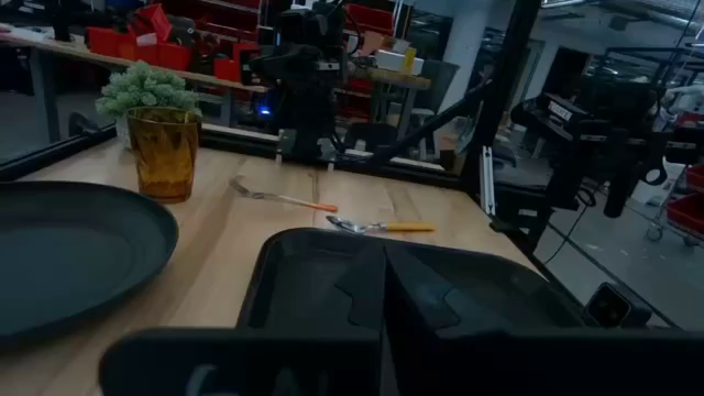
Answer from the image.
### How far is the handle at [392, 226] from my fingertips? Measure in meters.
0.435 m.

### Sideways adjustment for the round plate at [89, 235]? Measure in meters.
0.294 m left.

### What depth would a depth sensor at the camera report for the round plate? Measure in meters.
0.377 m.

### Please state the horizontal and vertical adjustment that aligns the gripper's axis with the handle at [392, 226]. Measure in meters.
0.045 m right, 0.164 m down.

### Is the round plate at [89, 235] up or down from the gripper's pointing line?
Down.

